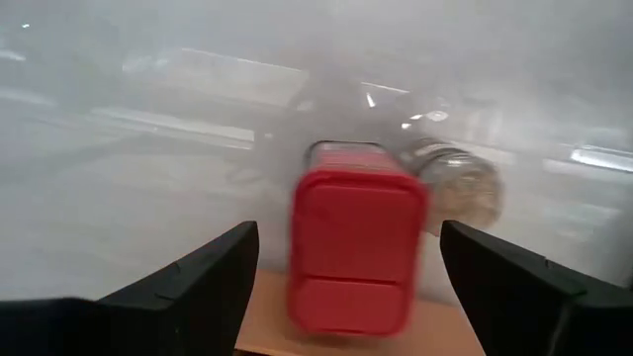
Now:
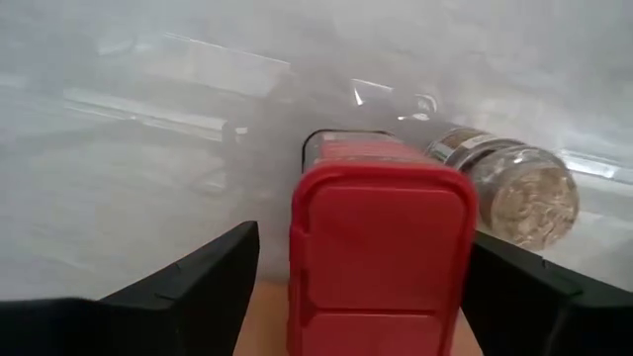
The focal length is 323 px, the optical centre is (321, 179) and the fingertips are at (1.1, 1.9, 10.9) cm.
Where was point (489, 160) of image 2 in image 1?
[433, 165]
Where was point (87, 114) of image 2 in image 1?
[117, 126]
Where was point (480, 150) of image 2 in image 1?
[431, 157]
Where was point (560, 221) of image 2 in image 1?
[485, 213]
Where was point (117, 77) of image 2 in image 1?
[143, 92]
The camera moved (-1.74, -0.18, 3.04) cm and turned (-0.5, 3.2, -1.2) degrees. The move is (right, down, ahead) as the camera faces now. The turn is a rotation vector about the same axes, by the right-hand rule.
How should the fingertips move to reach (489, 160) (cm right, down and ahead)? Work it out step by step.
Same point in image 1: (433, 165)
Lens distortion: small
With the camera's turn undone = (433, 165) rotated by (0.5, -3.2, 1.2) degrees = (413, 165)
Disparity in x = 413 - 489 = -76 px
Pixels from centre = 413 - 321 = 92 px
Depth = (focal length × move right - pixels from centre × move ahead) / disparity = (323 × (-1.74) - 92 × 3.04) / (-76) = (-562.02 - 279.68) / (-76) = -841.7 / (-76) = 11.1 cm
Right of the camera = (x - centre x) × depth / focal length = (489 - 321) × 11.1 / 323 = 5.8 cm
Down from the camera = (y - centre y) × depth / focal length = (160 - 179) × 11.1 / 323 = -0.7 cm
Offset = (right, down, depth) - fingertips = (5.8, -0.7, 11.1) - (1.1, 1.9, 10.9) = (4.7, -2.6, 0.2) cm
Between the fingers? no
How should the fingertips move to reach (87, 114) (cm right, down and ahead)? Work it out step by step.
Same point in image 1: (117, 126)
Lens distortion: small
With the camera's turn undone = (117, 126) rotated by (0.5, -3.2, 1.2) degrees = (92, 116)
Disparity in x = 92 - 87 = 5 px, too small to triangulate
Estimated depth ≈ 15.4 cm
Right of the camera = (x - centre x) × depth / focal length = (87 - 321) × 15.4 / 323 = -11.2 cm
Down from the camera = (y - centre y) × depth / focal length = (114 - 179) × 15.4 / 323 = -3.1 cm
Offset = (right, down, depth) - fingertips = (-11.2, -3.1, 15.4) - (1.1, 1.9, 10.9) = (-12.3, -5.0, 4.5) cm
Between the fingers? no
